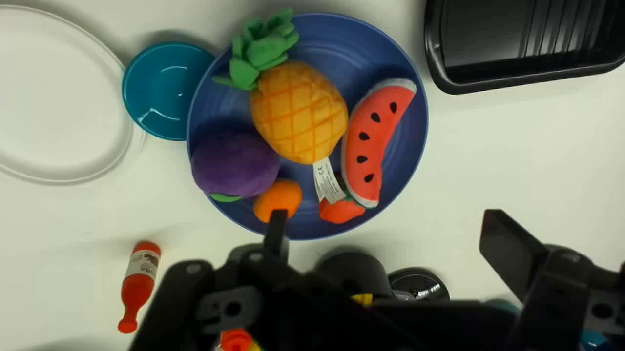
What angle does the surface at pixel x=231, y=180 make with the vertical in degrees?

78 degrees

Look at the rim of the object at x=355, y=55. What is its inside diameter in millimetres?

241 millimetres

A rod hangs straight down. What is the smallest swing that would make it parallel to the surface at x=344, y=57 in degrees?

83 degrees

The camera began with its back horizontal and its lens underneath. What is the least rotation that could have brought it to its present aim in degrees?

31 degrees

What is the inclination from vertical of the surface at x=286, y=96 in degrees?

58 degrees

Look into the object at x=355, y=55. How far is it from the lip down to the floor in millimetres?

25 millimetres

